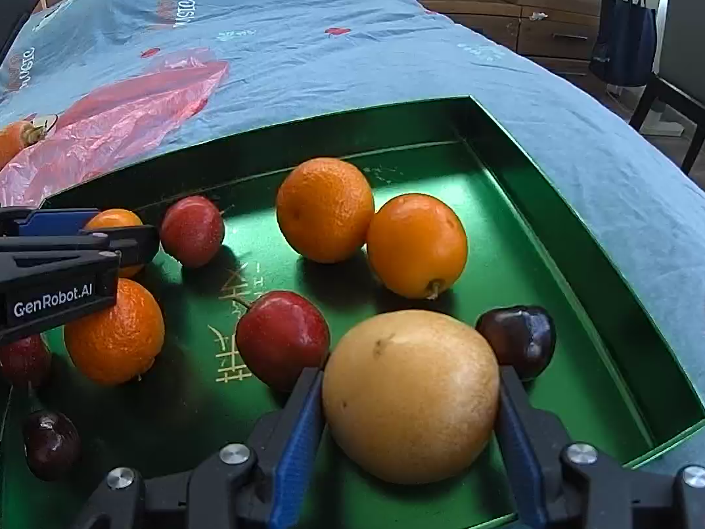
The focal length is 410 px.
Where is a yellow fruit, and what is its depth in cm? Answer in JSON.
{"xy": [409, 380], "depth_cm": 9.3}
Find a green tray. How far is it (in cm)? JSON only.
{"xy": [617, 386], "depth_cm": 13.3}
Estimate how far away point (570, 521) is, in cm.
6.3
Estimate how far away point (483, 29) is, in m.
1.273
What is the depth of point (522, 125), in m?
0.269
